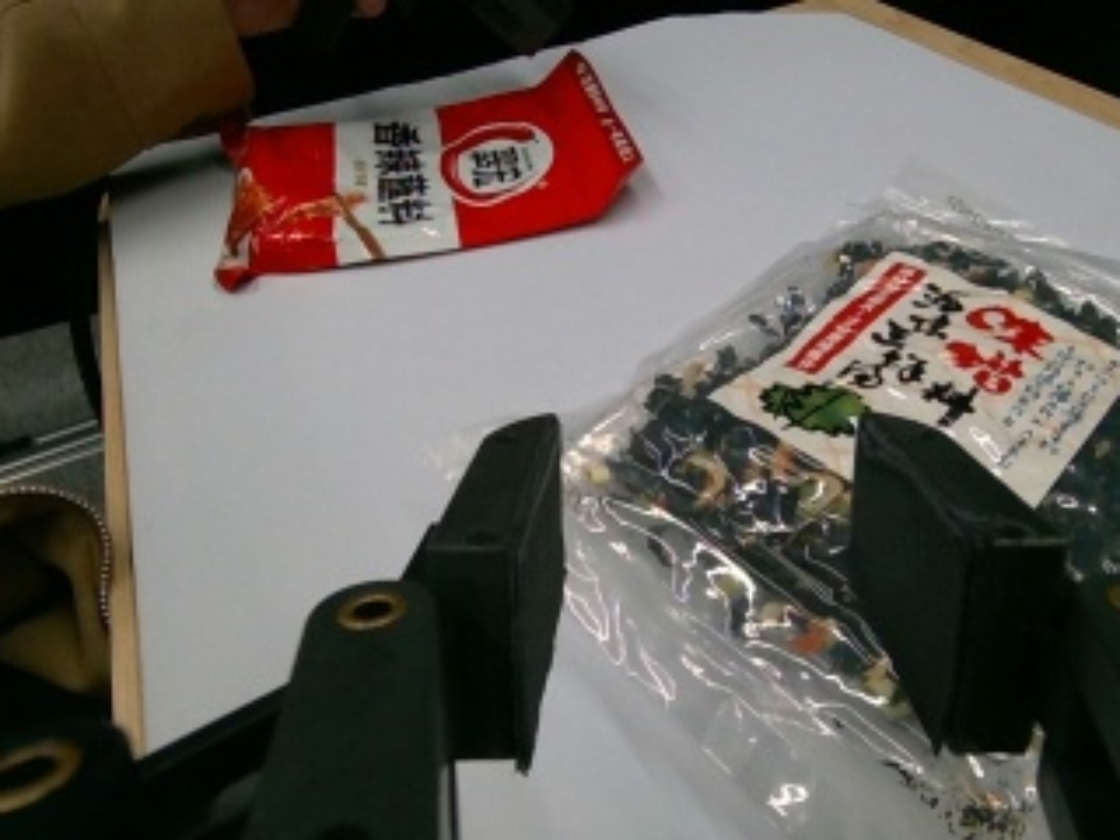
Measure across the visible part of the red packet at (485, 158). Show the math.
Real size ≈ 20.6 cm
Edges: (232, 216), (625, 127)
Size in pixels = √((625 − 232)² + (216 − 127)²) = 403 px
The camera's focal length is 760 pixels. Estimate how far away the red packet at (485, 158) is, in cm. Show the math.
Depth = focal length × real size ÷ size in pixels = 760 × 20.6 ÷ 403 = 38.8 cm
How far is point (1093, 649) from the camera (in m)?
0.06
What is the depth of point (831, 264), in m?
0.31
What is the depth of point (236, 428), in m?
0.29
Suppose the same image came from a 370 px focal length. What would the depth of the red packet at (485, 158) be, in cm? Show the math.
Depth = focal length × real size ÷ size in pixels = 370 × 20.6 ÷ 403 = 18.9 cm
